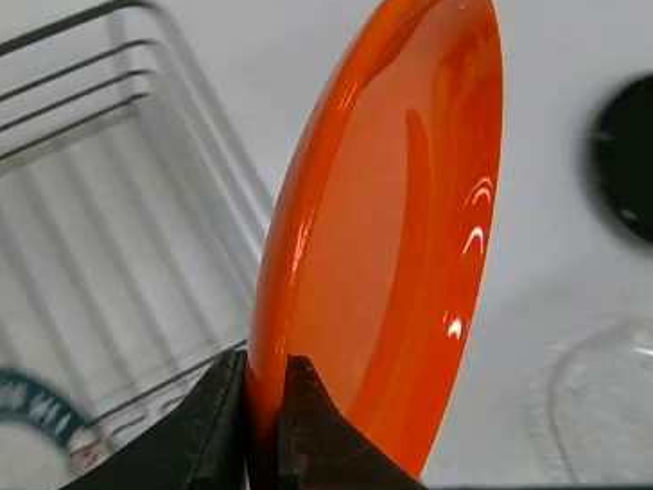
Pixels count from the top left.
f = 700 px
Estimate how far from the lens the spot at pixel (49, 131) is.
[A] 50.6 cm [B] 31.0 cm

[A]

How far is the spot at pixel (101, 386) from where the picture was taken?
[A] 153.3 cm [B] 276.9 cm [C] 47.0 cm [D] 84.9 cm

[C]

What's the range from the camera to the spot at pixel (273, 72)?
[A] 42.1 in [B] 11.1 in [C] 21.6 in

[C]

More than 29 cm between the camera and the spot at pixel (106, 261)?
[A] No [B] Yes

[B]

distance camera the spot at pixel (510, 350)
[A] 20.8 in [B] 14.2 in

[A]

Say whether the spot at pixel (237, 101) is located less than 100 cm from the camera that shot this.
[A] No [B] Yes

[B]

